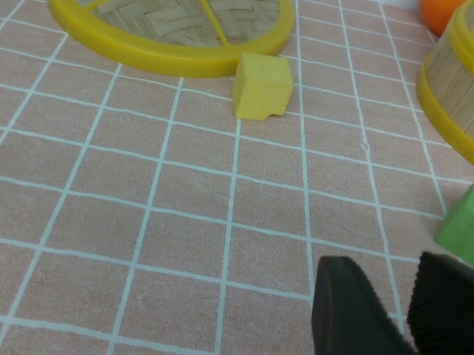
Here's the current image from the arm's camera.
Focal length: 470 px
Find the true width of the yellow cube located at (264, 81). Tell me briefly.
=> I'd put it at 4.3 centimetres.
